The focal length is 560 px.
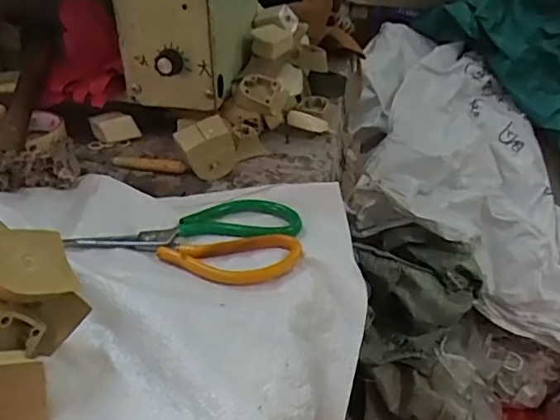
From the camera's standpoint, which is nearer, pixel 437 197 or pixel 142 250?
pixel 142 250

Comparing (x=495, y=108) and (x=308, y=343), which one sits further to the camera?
(x=495, y=108)

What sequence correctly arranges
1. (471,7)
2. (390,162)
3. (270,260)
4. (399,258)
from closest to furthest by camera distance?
(270,260)
(399,258)
(390,162)
(471,7)

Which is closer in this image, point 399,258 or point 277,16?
point 277,16

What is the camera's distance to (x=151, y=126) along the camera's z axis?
2.044 ft

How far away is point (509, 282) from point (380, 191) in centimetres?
29.0

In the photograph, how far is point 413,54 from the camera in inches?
47.52

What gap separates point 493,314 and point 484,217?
0.567 feet

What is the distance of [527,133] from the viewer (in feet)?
3.80

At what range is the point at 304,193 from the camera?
1.593 feet

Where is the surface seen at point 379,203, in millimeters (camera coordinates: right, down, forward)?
(165, -10, 926)

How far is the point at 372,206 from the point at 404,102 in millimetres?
342

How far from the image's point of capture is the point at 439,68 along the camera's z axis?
1.18 m

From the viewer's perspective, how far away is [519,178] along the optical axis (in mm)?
1107

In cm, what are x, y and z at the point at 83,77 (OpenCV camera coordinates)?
(-21.0, -14.2, 59.9)

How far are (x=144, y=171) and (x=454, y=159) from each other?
0.65m

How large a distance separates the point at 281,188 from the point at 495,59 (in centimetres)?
91.2

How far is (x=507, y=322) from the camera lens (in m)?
0.99

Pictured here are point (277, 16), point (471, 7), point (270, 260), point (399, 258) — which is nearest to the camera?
point (270, 260)

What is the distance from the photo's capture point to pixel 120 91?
60.6 centimetres

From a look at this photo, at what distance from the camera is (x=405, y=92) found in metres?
1.17

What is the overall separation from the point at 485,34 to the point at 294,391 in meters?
1.01

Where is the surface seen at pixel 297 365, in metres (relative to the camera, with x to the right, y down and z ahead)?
(0.011, 0.098, 0.353)
